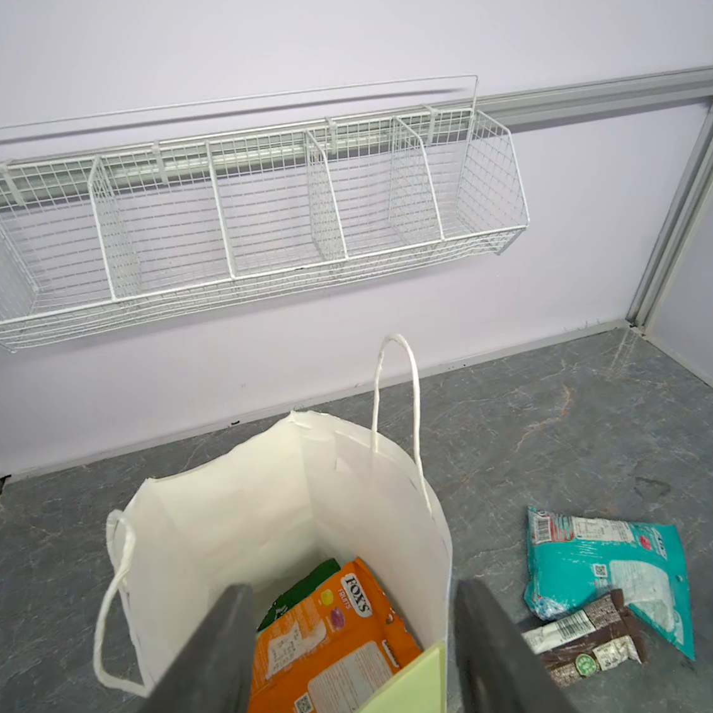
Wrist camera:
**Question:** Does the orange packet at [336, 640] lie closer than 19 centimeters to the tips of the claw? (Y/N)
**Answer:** N

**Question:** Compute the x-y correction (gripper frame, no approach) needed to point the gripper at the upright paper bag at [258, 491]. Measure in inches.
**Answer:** You'd move 2.8 inches left and 6.4 inches down.

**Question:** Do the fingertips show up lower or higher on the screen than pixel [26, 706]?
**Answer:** The fingertips are higher in the photo.

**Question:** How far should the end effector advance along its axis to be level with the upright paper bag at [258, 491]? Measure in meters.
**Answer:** 0.218 meters from the fingertips.

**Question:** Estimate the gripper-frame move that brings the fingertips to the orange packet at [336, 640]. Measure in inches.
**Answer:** You'd move 0.2 inches left, 10.3 inches down and 6.3 inches forward.

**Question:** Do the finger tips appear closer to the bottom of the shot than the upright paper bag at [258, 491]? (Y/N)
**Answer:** Y.

